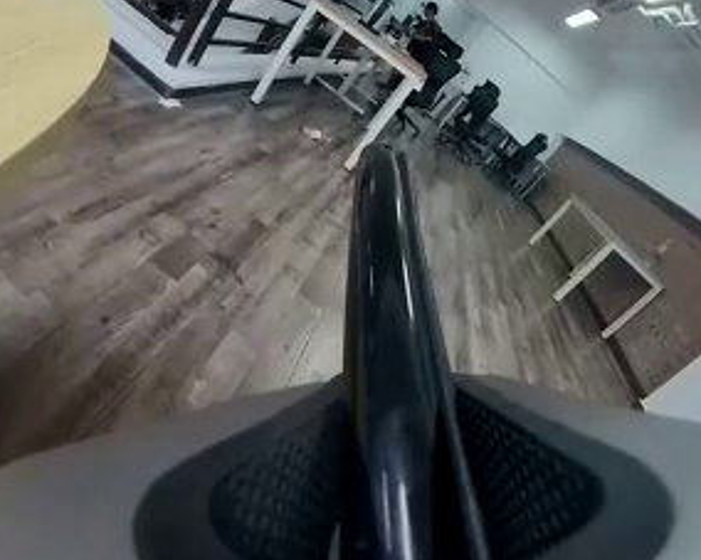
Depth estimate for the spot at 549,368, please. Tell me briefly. The spot at 549,368 sits 1.98m from the camera.
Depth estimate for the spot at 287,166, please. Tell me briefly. The spot at 287,166 sits 1.79m from the camera.
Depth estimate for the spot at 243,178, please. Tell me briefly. The spot at 243,178 sits 1.50m from the camera.
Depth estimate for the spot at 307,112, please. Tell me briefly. The spot at 307,112 sits 2.49m from the camera.
